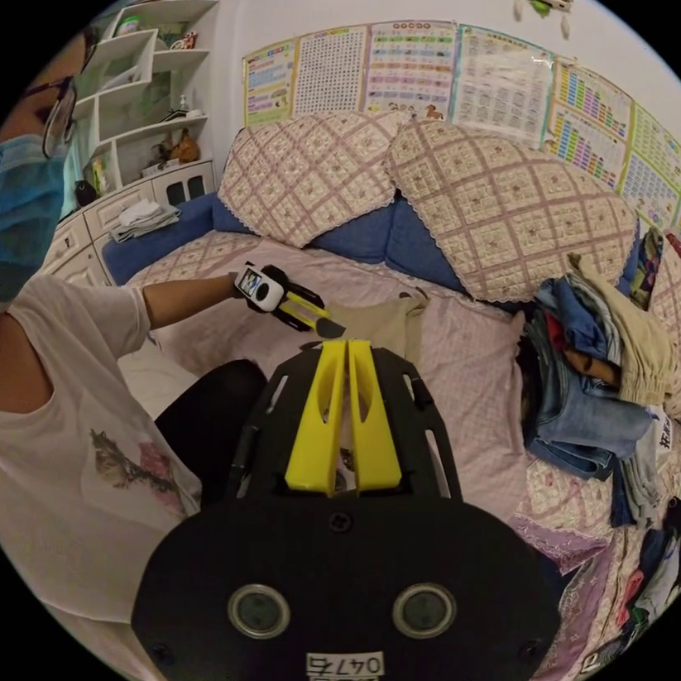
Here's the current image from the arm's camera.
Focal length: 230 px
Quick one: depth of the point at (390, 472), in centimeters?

Approx. 6.0 centimeters

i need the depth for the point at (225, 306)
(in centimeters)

Approx. 74.4 centimeters

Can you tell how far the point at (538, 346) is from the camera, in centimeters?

Approx. 49.2 centimeters

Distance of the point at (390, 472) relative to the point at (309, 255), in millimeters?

Approx. 1023 millimeters

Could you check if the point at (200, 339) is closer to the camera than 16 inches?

No

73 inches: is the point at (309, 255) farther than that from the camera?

No

